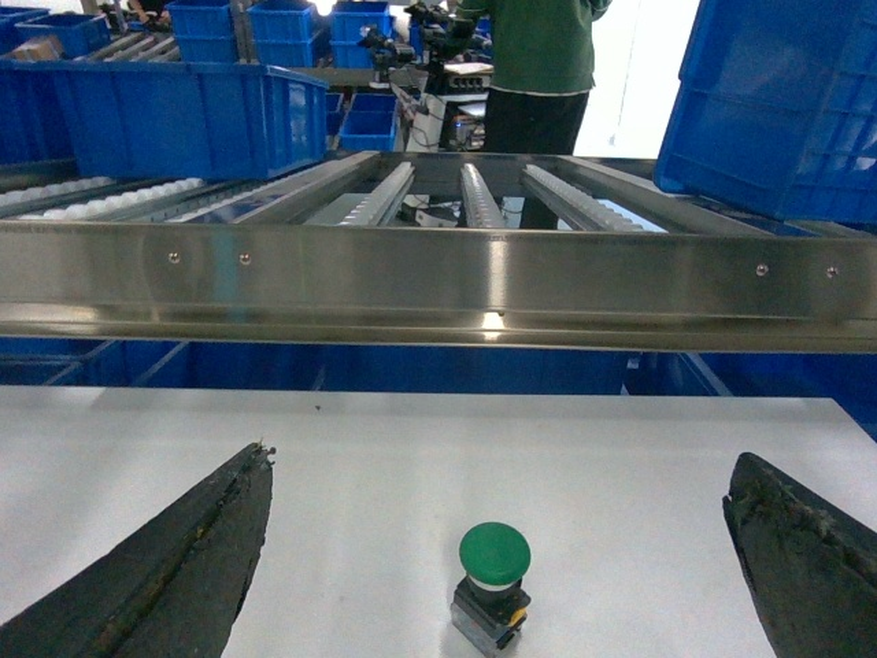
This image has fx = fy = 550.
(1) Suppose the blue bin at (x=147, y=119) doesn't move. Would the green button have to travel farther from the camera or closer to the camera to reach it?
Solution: farther
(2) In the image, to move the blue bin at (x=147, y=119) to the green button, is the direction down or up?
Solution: down
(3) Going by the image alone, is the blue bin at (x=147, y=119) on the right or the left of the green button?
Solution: left
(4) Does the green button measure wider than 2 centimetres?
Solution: yes
